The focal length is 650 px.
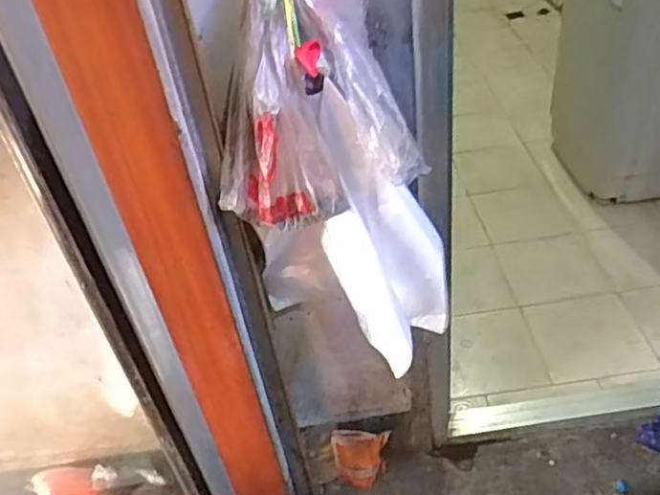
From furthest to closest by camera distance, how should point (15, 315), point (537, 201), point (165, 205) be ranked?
point (537, 201) → point (15, 315) → point (165, 205)

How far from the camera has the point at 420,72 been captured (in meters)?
0.930

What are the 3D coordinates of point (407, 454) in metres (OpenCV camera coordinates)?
(0.182, 0.479, 1.486)

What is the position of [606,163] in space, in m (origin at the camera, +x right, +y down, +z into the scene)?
(0.871, -0.263, 2.036)

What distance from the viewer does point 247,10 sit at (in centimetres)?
81.2

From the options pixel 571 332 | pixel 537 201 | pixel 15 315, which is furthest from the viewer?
pixel 537 201

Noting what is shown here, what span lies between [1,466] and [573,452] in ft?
4.077

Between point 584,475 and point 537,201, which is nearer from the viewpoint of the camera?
point 584,475

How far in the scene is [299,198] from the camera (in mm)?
893

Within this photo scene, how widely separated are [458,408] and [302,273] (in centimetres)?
68.5

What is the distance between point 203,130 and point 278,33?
15.8cm

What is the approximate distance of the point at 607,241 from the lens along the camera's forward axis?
1.976 metres

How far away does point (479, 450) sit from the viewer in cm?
147.6

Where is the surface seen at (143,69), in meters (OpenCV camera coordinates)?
(-0.210, -0.201, 0.753)

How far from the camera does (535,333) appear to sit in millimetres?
1731

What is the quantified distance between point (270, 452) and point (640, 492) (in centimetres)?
78.8

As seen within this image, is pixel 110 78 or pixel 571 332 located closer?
pixel 110 78

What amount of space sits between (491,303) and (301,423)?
70.9 cm

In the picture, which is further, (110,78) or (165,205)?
(165,205)

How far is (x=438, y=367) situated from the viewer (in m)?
1.353

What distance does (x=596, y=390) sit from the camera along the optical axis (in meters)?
1.538

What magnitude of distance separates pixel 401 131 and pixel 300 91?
138 millimetres

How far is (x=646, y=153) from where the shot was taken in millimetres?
2002
